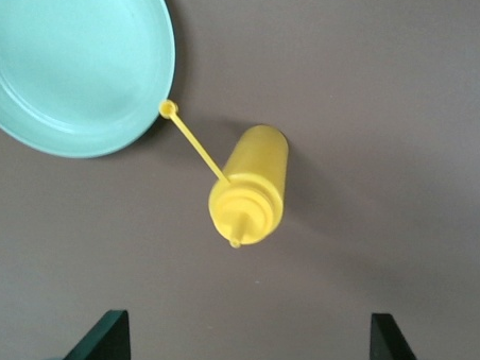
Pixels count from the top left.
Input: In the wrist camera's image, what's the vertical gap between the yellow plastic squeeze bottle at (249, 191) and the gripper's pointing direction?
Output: You need 1.5 inches up.
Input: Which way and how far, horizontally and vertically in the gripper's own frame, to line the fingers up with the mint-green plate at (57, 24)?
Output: Move the gripper 7.2 inches left and 6.5 inches up.
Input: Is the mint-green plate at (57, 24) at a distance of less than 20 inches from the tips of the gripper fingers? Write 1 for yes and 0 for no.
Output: 1
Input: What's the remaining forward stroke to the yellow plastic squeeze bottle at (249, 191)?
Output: 3.5 inches ahead.
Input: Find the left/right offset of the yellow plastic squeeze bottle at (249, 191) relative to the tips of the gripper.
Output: Approximately 0.3 inches left.
